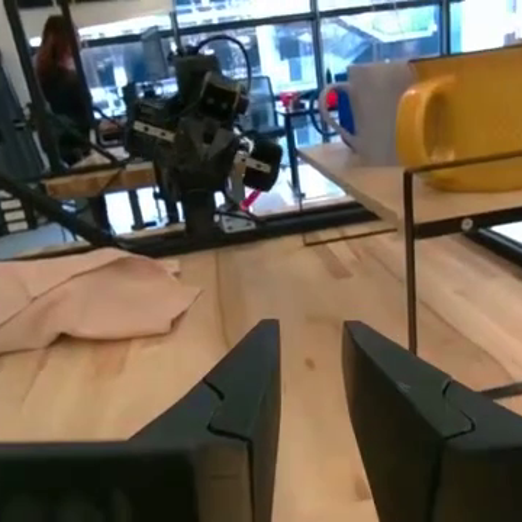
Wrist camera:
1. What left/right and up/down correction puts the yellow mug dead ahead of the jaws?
right 129 mm / up 43 mm
